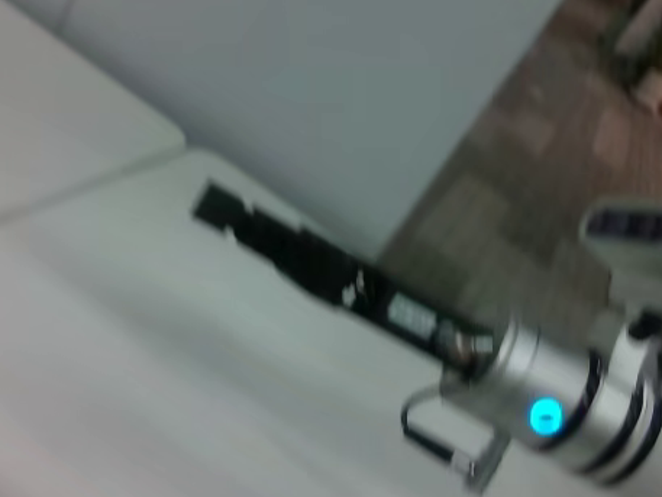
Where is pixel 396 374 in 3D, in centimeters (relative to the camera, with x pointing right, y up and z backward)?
(4.7, -9.0, -63.7)

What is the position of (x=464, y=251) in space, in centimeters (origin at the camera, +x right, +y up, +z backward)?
(38.3, -0.8, -256.0)

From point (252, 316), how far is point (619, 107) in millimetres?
4928

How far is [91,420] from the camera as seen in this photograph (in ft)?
1.49

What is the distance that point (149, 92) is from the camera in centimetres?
82.6

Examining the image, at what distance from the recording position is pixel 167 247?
0.62 meters

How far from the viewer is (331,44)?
756 mm

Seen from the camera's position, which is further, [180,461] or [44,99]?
[44,99]

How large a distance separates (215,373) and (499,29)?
1.210ft

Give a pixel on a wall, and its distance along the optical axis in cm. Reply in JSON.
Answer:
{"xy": [323, 41], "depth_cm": 75.7}

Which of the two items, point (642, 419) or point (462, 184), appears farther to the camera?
point (462, 184)

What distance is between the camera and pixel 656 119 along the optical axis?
5.08 metres

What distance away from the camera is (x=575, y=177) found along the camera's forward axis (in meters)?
3.71

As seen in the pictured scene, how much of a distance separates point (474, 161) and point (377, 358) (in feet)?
8.74

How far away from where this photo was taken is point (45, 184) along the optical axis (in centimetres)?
60.2

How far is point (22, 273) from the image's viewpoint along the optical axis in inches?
20.39

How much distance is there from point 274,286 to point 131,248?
0.11 metres

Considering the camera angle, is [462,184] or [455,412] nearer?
[455,412]
